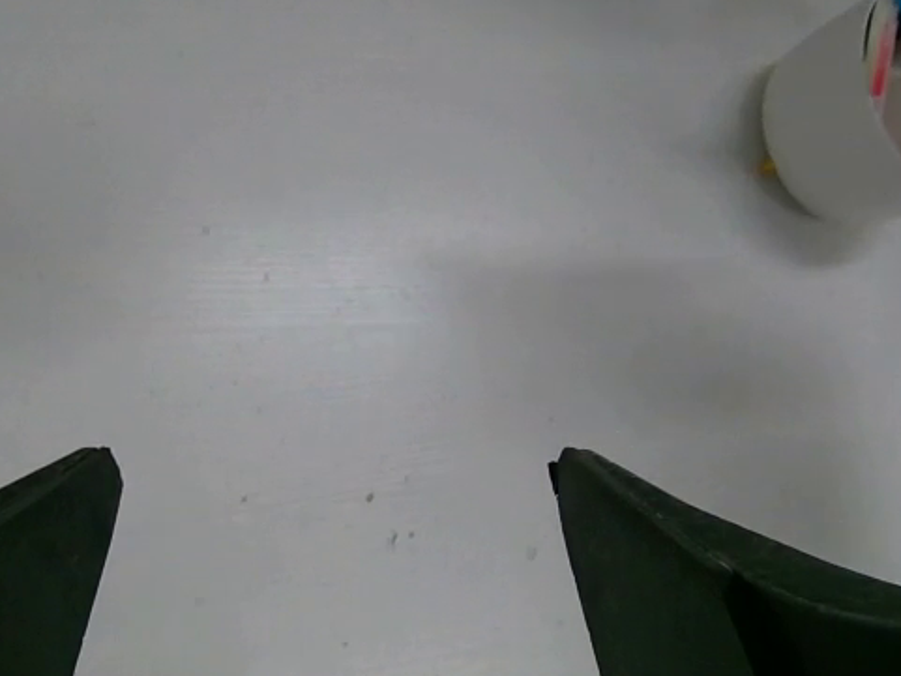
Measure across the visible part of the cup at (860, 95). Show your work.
True size ≈ 14.7 cm
Endpoints: (860, 2), (860, 225)
Apparent size = 225 - 2 = 223 px
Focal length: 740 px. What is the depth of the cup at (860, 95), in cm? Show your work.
Distance from the camera = focal length * true size / apparent size = 740 * 14.7 / 223 = 48.8 cm
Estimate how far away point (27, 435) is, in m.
0.359
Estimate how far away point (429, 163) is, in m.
0.451
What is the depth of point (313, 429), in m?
0.407
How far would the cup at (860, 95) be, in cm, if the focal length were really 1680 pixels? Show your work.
Distance from the camera = focal length * true size / apparent size = 1680 * 14.7 / 223 = 110.7 cm
